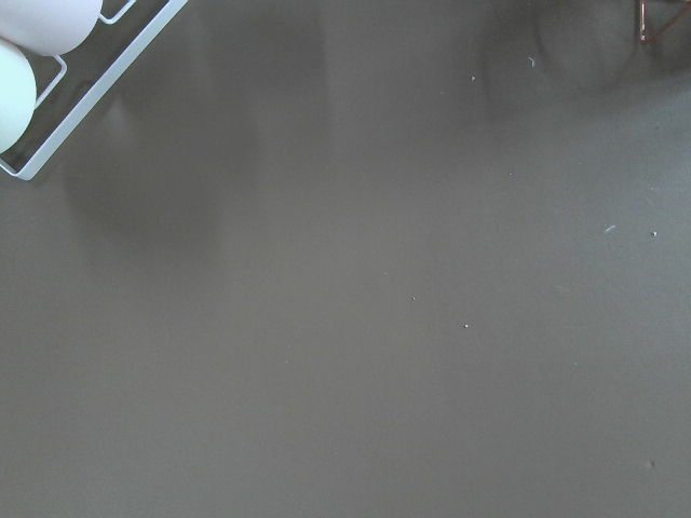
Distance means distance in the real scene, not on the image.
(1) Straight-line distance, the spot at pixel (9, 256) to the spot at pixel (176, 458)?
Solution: Best guess: 19.2 centimeters.
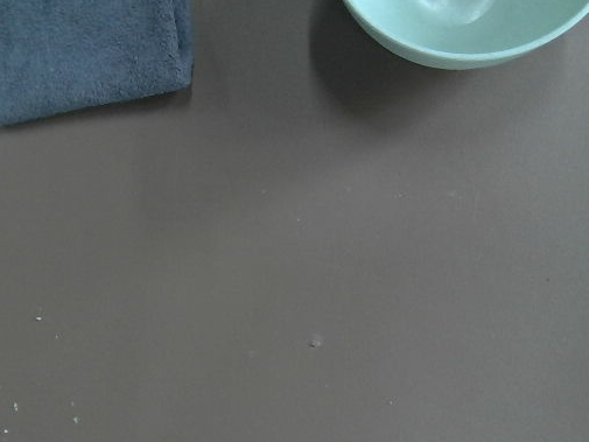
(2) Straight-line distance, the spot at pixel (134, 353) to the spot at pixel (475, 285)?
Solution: Best guess: 18.9 centimeters.
